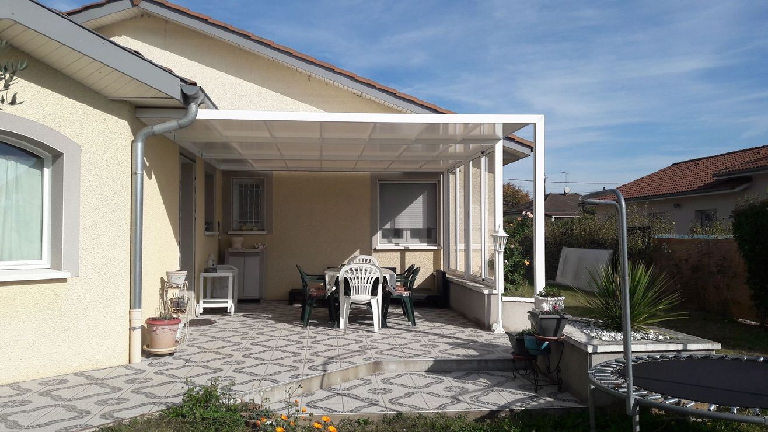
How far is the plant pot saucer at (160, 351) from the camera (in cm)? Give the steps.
Edges: (143, 350), (176, 351)
Real size ≈ 37.6 cm
Apparent size = √((176 − 143)² + (351 − 350)²) = 33 px
Focal length ≈ 570 px
Depth = focal length × real size ÷ apparent size = 570 × 37.6 ÷ 33 = 649.5 cm
